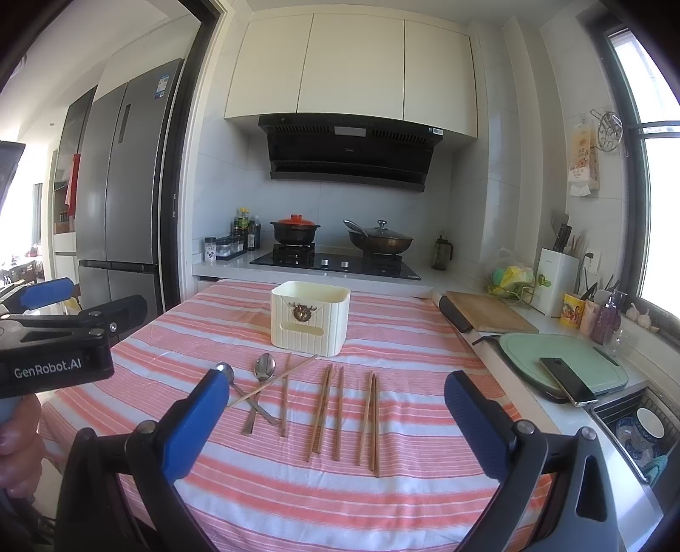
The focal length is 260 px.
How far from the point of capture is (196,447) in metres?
0.07

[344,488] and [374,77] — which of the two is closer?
[344,488]

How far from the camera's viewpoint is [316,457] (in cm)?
29.5

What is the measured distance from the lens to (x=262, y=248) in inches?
60.41

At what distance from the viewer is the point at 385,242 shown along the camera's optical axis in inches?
44.86

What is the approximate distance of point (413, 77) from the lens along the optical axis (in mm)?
900

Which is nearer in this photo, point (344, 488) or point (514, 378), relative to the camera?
point (344, 488)

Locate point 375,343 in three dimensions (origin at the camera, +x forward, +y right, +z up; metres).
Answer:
(0.623, 0.098, -0.122)

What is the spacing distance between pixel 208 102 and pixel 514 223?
4.900 feet

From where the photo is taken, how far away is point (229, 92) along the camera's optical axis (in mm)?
963

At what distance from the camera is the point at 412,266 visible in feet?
4.57

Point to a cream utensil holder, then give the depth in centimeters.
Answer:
[310, 317], 53.3 centimeters

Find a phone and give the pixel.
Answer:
(567,380)

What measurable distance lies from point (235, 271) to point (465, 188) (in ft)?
3.94

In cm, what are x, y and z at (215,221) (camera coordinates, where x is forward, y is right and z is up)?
(119.1, -60.7, 36.7)

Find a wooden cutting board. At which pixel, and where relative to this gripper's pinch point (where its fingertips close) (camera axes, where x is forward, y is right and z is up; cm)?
[488,314], offset (53.6, 44.5, -2.5)

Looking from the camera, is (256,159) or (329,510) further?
(256,159)

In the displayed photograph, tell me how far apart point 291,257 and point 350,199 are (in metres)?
0.54

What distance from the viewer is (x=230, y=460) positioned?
0.27 metres

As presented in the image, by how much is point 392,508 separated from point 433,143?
1399mm
